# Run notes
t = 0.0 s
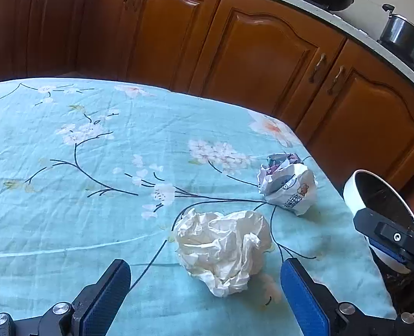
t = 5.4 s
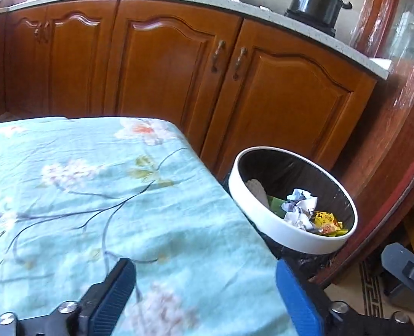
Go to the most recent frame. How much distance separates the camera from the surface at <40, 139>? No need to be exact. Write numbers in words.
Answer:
Two hundred eighty-five millimetres
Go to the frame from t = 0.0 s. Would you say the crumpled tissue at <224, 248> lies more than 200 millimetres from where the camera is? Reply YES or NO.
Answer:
NO
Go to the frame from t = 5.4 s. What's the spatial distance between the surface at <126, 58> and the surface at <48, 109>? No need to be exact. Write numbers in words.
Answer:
Five hundred seventy-three millimetres
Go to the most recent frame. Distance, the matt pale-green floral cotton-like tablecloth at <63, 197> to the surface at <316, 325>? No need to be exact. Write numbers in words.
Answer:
Two hundred forty-five millimetres
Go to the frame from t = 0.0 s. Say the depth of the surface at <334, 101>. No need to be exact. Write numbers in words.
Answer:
Six hundred seventy-five millimetres
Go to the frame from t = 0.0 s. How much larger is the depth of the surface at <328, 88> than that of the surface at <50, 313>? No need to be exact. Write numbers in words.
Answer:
Six hundred ten millimetres
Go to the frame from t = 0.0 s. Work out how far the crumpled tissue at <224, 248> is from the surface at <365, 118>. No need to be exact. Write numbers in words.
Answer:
Seven hundred fifty-one millimetres
